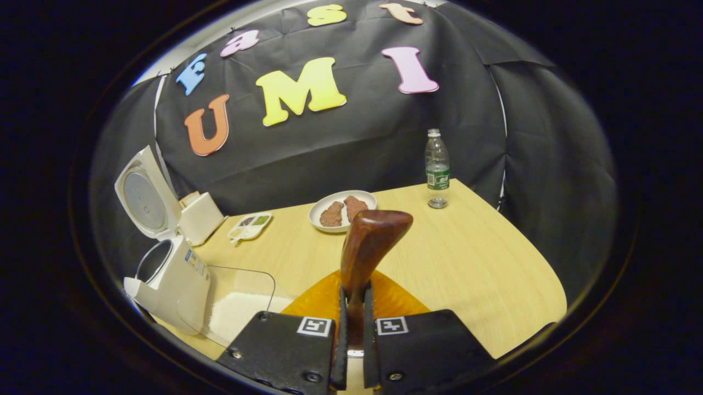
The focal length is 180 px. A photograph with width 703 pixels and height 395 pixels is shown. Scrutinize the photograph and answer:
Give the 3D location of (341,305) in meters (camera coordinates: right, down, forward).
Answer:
(-0.006, 0.069, 0.086)

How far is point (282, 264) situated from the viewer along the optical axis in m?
0.355

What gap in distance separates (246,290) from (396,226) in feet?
1.239

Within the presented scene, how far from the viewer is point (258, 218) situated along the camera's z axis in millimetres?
581

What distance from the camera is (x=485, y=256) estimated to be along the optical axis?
0.246 meters

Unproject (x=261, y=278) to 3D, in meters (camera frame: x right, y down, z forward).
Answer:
(-0.200, 0.194, 0.316)

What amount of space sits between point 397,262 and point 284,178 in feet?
1.912

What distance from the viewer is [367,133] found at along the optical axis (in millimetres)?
618

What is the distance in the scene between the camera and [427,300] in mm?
211

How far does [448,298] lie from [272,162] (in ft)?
2.456

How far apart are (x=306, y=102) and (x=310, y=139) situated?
0.178m

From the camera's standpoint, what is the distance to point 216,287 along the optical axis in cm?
28.6

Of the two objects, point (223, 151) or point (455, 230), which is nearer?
point (455, 230)

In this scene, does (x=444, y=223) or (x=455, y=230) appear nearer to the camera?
(x=455, y=230)

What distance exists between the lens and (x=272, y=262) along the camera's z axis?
36.6 centimetres

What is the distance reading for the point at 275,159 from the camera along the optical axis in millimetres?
657

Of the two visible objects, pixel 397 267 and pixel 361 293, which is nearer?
pixel 361 293
